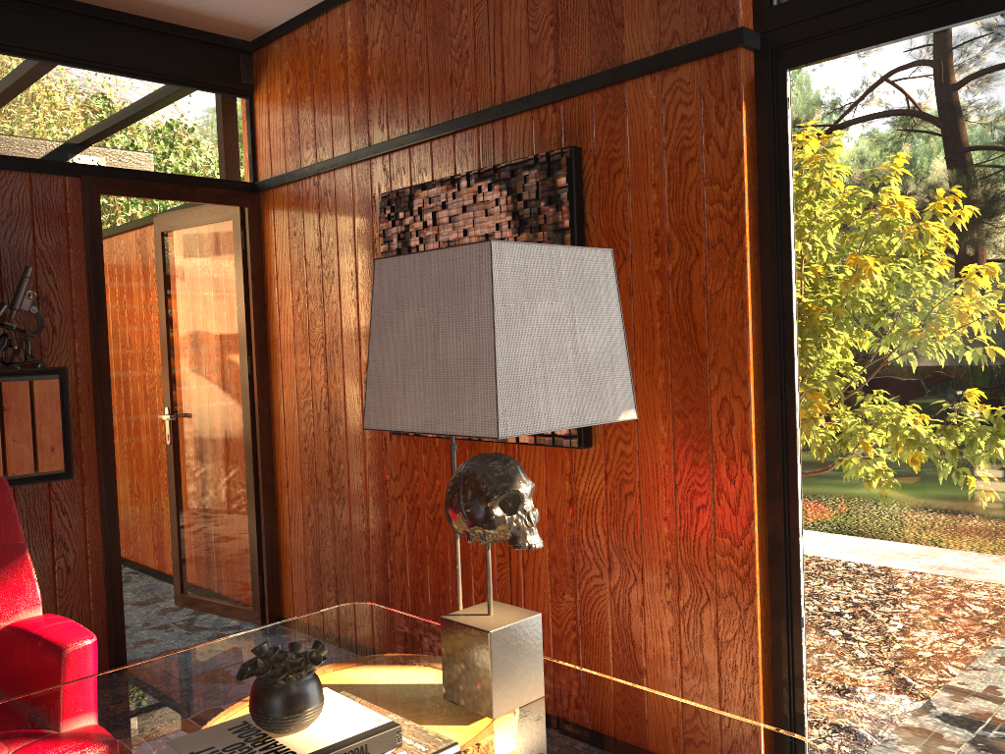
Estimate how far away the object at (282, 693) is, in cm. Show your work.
Opposite edges: (289, 642), (289, 734)
Real size ≈ 12.6 cm
Apparent size = 734 - 642 = 92 px
Focal length ≈ 870 px
Depth = focal length · real size / apparent size = 870 · 12.6 / 92 = 119.2 cm
